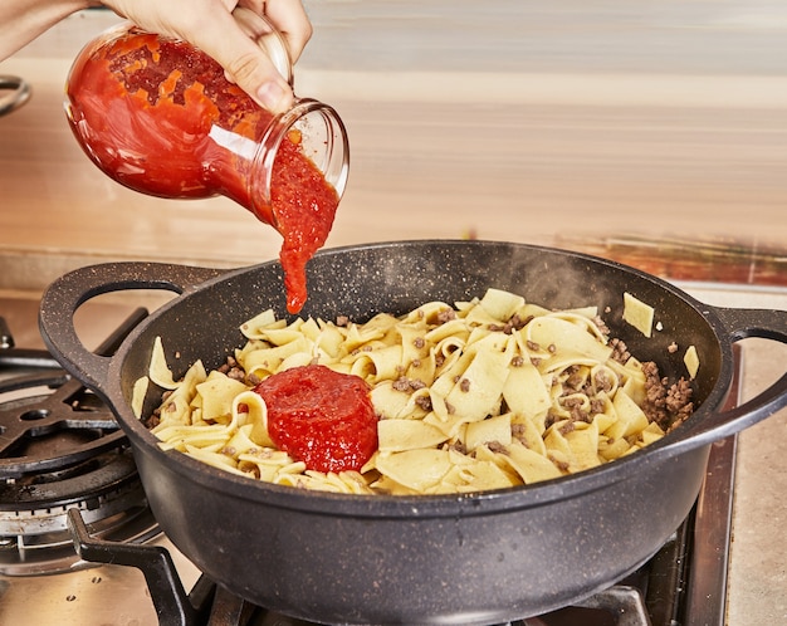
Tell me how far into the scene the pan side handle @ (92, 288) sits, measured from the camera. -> Around 70.2cm.
